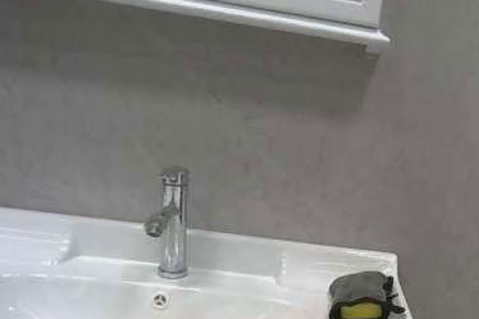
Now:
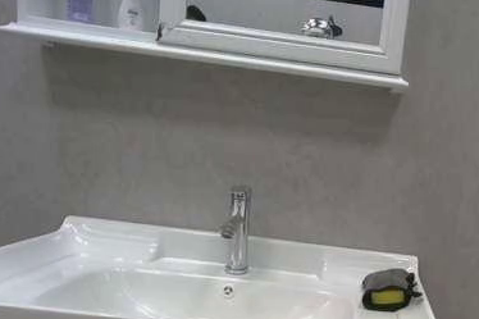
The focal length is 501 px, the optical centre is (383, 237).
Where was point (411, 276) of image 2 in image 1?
[390, 281]
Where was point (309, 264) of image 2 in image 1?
[264, 265]
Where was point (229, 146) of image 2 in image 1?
[160, 116]
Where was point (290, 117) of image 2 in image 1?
[237, 80]
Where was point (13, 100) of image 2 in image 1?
out of view
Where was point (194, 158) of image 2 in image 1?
[114, 130]
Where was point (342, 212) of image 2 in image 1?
[305, 200]
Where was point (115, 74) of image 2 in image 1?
[2, 17]
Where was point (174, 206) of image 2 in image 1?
[91, 192]
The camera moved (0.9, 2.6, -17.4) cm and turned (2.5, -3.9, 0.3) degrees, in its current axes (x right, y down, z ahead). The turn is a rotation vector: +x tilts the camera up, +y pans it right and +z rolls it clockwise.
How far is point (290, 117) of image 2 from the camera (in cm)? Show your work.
Same point in image 1: (237, 80)
Lens distortion: small
Corrected for the turn = (237, 80) rotated by (-2.5, 3.9, -0.3) degrees = (274, 107)
Parallax in x = 274 − 290 = -16 px
Pixels from centre = 274 − 383 = -109 px
Depth = (focal length × move right − pixels from centre × move ahead) ÷ parallax = (501 × 0.9 − (-109) × (-17.4)) ÷ (-16) = (450.9 − 1896.6) ÷ (-16) = -1445.7 ÷ (-16) = 90.4 cm
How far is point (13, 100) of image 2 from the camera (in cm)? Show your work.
Same point in image 1: out of view, so can't triangulate
Depth by eye ≈ 90.6 cm
